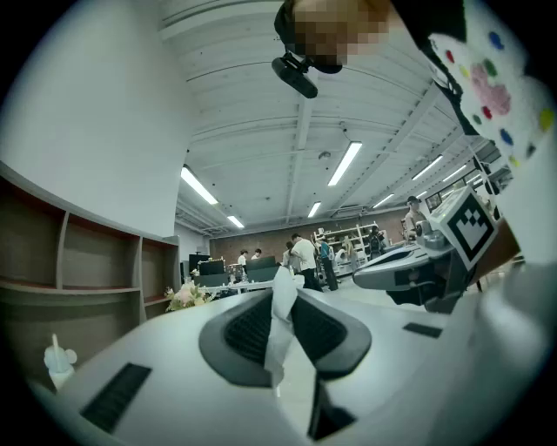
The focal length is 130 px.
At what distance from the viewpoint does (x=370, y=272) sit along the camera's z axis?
0.483 ft

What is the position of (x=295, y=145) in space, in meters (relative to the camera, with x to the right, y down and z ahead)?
(0.267, -1.324, 2.001)

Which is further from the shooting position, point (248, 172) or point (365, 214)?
point (365, 214)

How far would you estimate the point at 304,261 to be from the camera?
289.5 cm

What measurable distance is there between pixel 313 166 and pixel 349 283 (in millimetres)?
3616

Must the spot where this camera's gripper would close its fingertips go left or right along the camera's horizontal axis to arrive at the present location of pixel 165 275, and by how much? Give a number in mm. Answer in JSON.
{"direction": "left", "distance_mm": 640}

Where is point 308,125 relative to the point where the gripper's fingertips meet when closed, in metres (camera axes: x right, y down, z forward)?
(0.404, -1.462, 1.479)

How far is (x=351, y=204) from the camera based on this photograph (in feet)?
17.111

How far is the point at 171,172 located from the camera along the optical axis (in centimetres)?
75.8

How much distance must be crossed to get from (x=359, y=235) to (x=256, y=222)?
4.300m

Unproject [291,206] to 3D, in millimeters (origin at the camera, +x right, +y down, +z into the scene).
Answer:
(361, -586, 4054)

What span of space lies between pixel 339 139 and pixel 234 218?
10.953 feet

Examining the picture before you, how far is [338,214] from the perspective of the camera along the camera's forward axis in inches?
204.45

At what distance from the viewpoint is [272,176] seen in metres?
2.858

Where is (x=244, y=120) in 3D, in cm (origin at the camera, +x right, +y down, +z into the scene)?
(-47.6, -143.7, 150.3)

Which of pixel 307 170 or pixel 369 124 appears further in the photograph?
pixel 307 170

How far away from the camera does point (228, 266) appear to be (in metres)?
2.649

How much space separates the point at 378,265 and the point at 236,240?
5.361 meters

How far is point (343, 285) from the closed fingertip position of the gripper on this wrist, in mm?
4529

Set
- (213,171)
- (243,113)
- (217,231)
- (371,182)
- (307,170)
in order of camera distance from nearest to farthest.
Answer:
(243,113), (213,171), (307,170), (371,182), (217,231)

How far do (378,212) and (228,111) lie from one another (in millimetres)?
6426

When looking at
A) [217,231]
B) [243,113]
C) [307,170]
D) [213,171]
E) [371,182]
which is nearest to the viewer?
[243,113]

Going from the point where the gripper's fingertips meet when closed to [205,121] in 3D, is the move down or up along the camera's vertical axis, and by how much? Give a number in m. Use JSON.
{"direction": "up", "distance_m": 1.443}

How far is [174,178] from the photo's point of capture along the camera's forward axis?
2.631 ft

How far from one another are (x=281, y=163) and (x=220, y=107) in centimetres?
148.5

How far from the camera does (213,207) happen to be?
3.717 meters
